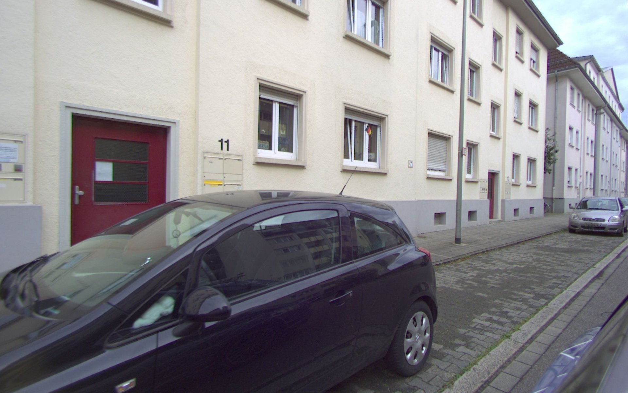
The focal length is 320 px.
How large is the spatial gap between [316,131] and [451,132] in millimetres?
6735

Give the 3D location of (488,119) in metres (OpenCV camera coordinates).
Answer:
(7.59, -3.01, 13.81)

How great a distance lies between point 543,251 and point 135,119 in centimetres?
972

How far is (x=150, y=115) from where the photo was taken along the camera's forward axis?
5.03m

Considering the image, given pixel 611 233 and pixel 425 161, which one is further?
pixel 611 233

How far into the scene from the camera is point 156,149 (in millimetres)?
5284

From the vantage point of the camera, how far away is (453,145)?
11.8 metres

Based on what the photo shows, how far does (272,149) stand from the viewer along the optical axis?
6.59 meters

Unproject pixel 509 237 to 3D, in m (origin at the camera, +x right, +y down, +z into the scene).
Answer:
(6.43, 1.38, 10.44)

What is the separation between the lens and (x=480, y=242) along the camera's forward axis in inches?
363

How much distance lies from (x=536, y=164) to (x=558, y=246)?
11622mm

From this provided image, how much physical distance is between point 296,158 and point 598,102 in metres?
38.3

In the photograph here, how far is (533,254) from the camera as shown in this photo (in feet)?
25.9

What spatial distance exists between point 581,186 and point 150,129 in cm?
3356

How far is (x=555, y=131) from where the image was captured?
970 inches

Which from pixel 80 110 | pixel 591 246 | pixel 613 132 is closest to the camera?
pixel 80 110

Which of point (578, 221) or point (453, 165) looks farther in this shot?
point (578, 221)

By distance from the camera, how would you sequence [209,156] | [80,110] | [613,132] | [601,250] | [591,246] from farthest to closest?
[613,132], [591,246], [601,250], [209,156], [80,110]

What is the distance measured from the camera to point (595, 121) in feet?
102

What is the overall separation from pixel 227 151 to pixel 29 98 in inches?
106

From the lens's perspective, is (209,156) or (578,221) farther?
(578,221)

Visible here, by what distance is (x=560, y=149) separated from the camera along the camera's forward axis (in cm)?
2177

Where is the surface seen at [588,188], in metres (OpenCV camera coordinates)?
(25.50, -0.42, 29.70)
